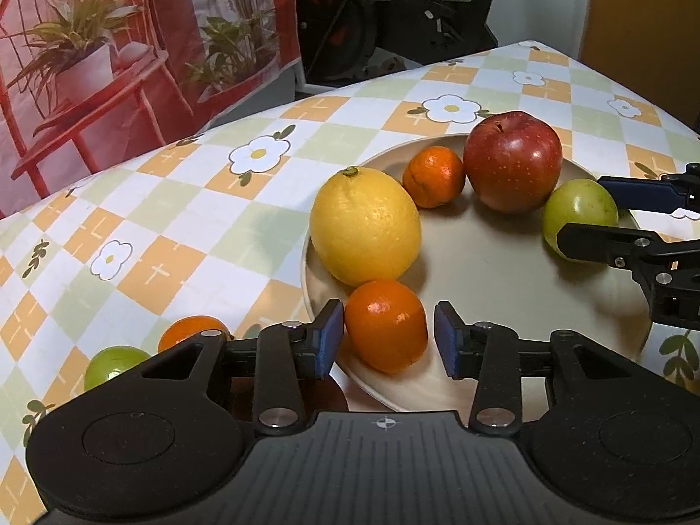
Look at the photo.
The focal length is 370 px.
**Question:** If a robot told to pick up whichever of the green fruit at (x=581, y=201) or the orange at (x=384, y=314) is on the right grabbed the wrong one, which did it grab?
(a) the green fruit
(b) the orange
**Answer:** b

**Question:** Of the orange at (x=384, y=314) or the green fruit at (x=581, y=201), which one would someone be wrong to call the one on the right in this photo?
(a) the orange
(b) the green fruit
**Answer:** a

